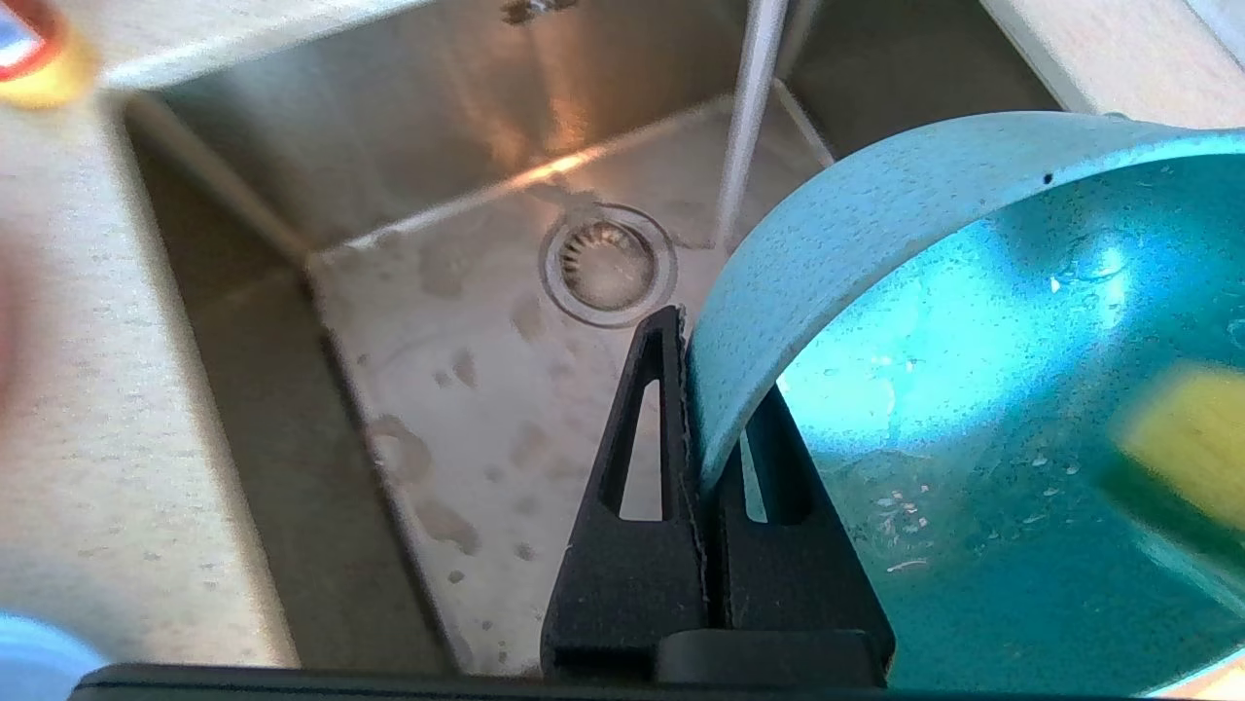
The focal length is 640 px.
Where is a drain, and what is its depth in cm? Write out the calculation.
Position in the image: (607, 254)
Endpoints: (542, 265), (675, 265)
Size in pixels = 675 - 542 = 133 px
True size: about 11.7 cm
Depth = focal length * true size / size in pixels = 640 * 11.7 / 133 = 56.3 cm
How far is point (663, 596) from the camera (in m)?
0.07
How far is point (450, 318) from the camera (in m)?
0.53
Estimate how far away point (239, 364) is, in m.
0.33
